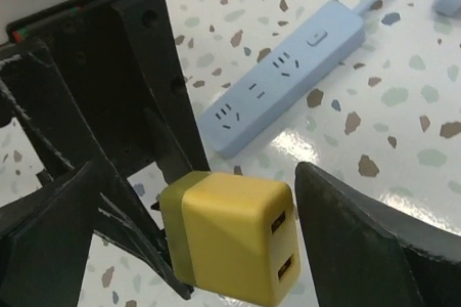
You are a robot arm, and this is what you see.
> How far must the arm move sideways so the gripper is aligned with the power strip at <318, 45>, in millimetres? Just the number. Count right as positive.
105
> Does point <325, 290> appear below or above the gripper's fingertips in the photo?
below
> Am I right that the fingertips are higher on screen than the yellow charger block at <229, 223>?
yes
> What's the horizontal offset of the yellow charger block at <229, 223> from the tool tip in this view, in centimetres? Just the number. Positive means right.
1.1
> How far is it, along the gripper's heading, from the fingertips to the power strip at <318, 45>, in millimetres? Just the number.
195
